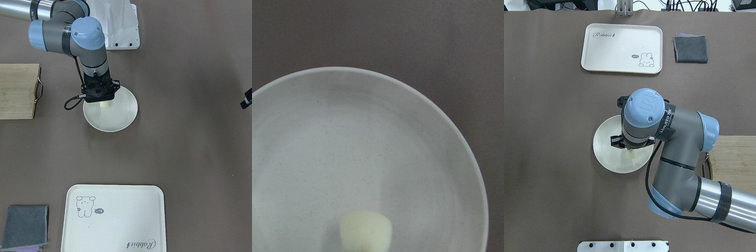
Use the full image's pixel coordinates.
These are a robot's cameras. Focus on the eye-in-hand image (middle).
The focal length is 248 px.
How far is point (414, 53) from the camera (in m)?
0.188
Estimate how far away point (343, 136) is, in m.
0.189
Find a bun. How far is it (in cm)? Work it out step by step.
Position in the image: (366, 233)
Edge pixels: (340, 231), (392, 231)
Span in the image = 392 - 340 = 52 px
True span ~ 3.8 cm
Distance from the camera = focal length * true span / span in the image = 248 * 3.8 / 52 = 18.1 cm
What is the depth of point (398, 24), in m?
0.190
